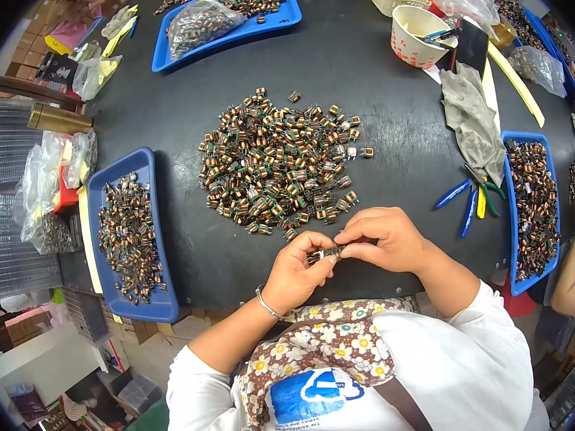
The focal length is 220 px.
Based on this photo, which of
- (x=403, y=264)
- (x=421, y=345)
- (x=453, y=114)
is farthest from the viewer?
(x=453, y=114)

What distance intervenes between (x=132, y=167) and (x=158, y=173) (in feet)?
0.235

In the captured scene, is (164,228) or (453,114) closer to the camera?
(453,114)

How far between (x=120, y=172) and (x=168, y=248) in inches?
8.18

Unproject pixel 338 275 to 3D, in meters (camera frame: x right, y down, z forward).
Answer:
(0.079, 0.091, 0.323)

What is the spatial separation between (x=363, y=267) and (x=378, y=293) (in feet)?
0.177

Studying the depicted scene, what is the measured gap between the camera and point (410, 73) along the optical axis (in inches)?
11.62

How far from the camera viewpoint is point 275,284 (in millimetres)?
261

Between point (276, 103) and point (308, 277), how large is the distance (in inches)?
10.69

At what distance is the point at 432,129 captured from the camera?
0.963 ft

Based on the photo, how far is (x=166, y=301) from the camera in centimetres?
34.6

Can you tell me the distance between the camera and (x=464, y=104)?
9.78 inches

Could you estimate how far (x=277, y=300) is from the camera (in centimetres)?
25.6

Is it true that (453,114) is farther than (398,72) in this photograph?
No

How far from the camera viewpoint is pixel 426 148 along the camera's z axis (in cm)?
29.8

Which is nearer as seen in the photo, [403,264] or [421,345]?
[421,345]

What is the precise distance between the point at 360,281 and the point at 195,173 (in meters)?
0.327

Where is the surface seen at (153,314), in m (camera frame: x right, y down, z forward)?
(-0.275, 0.197, 0.356)

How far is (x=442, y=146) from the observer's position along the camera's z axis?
29.1 centimetres

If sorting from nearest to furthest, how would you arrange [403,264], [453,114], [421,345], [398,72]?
[421,345] → [403,264] → [453,114] → [398,72]

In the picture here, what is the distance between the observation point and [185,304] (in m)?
0.367

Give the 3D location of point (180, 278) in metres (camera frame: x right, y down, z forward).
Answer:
(-0.200, 0.115, 0.365)

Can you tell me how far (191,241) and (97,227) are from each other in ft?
0.926
